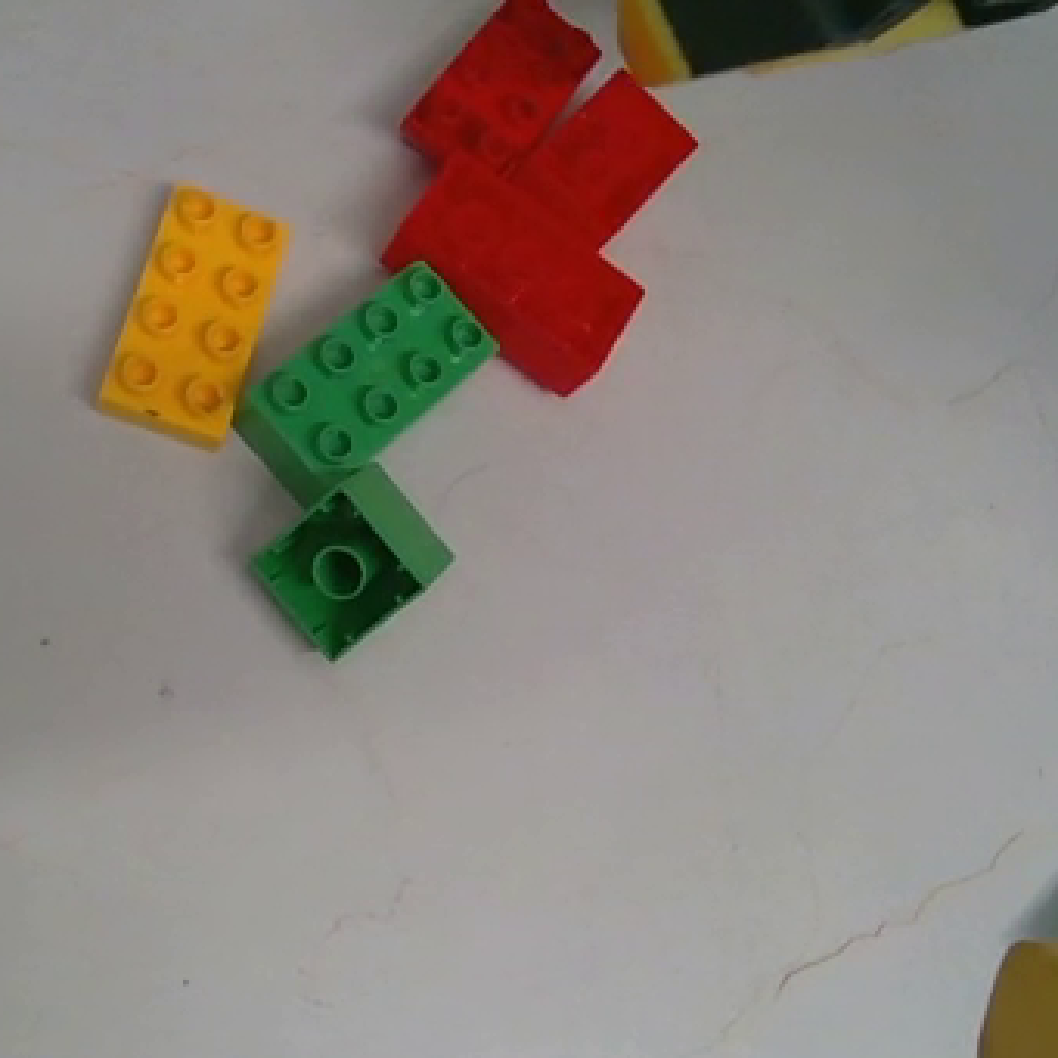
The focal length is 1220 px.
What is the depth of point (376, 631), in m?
0.304
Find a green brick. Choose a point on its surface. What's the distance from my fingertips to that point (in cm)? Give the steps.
Where the fingertips would meet: pixel (372, 1010), depth ≈ 9.4 cm
Green brick: pixel (367, 380), depth ≈ 30.0 cm
Forward = object depth - fingertip depth = 30.0 - 9.4 = 20.6 cm
Right of the fingertips ≈ 0.2 cm
Down from the fingertips ≈ -7.8 cm
Total distance = √(forward² + right² + down²) = √(20.6² + 0.2² + (-7.8)²) = 22.0 cm
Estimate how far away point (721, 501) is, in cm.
34.6
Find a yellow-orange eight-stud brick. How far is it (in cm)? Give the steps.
Pixel: (187, 339)
Edge pixels: (138, 295), (254, 336)
Apparent size = √((254 - 138)² + (336 - 295)²) = 123 px
Actual size ≈ 3.0 cm
Distance = focal length · actual size / apparent size = 1220 · 3.0 / 123 = 29.8 cm
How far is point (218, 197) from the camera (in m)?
0.311
